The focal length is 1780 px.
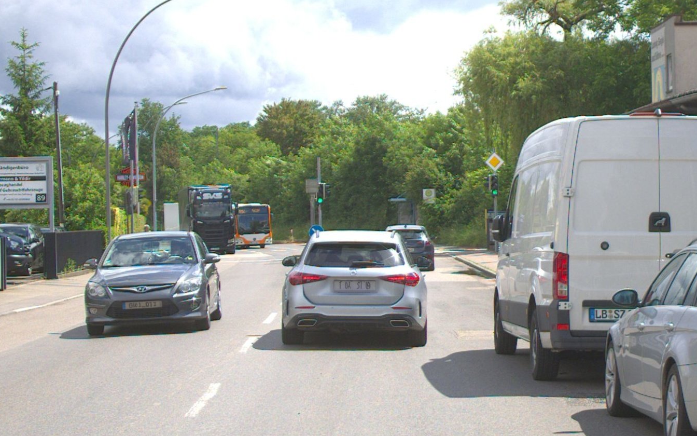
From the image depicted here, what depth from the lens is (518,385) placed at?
54.3 feet

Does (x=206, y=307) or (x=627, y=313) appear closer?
(x=627, y=313)

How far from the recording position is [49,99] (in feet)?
236

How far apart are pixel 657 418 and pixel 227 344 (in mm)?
8802

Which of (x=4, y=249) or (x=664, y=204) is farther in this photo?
(x=4, y=249)

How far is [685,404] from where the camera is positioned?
11.5 metres

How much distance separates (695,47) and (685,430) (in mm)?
52386

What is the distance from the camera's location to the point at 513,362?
769 inches

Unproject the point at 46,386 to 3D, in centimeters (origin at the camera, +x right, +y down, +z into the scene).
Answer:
(-285, 158, 1680)

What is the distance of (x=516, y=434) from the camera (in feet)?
42.4

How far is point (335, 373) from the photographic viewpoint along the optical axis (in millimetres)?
17838

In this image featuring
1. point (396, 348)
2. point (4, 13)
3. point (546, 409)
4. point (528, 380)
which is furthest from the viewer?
point (4, 13)

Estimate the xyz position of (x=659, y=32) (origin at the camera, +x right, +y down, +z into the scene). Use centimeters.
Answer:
(1261, -747, 7206)

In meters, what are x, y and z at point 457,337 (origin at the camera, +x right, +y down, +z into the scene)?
(1.46, 1.59, 23.73)

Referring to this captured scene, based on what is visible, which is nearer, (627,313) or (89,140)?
(627,313)

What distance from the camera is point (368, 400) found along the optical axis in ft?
49.8

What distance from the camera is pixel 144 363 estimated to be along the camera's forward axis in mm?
19246

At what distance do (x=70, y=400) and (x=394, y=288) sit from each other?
637cm

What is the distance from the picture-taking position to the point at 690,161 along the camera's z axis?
16.2 meters

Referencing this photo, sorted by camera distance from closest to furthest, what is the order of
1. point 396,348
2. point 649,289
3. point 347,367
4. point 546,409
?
point 546,409, point 649,289, point 347,367, point 396,348

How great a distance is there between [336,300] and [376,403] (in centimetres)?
596

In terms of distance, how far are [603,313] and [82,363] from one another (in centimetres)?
633

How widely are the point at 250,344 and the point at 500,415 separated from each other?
8160mm
